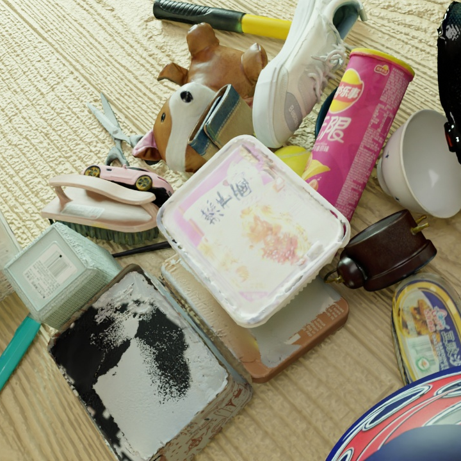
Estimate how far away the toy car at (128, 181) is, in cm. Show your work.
Opposite edges: (89, 165), (168, 199)
True span across the line of sight ~ 10.6 cm
Span in pixels = sqrt((168 - 89)**2 + (199 - 165)**2) = 86 px
Focal length ~ 590 px
Distance = focal length * true span / span in pixels = 590 * 10.6 / 86 = 72.7 cm
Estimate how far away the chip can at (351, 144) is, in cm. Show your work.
Opposite edges: (385, 53), (323, 197)
True span across the line of sight ~ 16.7 cm
Span in pixels = sqrt((385 - 323)**2 + (197 - 53)**2) = 157 px
Distance = focal length * true span / span in pixels = 590 * 16.7 / 157 = 62.8 cm
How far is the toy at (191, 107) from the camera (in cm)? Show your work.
Opposite edges: (204, 23), (149, 163)
True span across the line of sight ~ 18.8 cm
Span in pixels = sqrt((204 - 149)**2 + (163 - 23)**2) = 150 px
Distance = focal length * true span / span in pixels = 590 * 18.8 / 150 = 73.9 cm
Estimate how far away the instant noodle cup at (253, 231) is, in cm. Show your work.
Opposite edges: (198, 170), (307, 285)
True span across the line of sight ~ 15.6 cm
Span in pixels = sqrt((307 - 198)**2 + (285 - 170)**2) = 158 px
Distance = focal length * true span / span in pixels = 590 * 15.6 / 158 = 58.3 cm
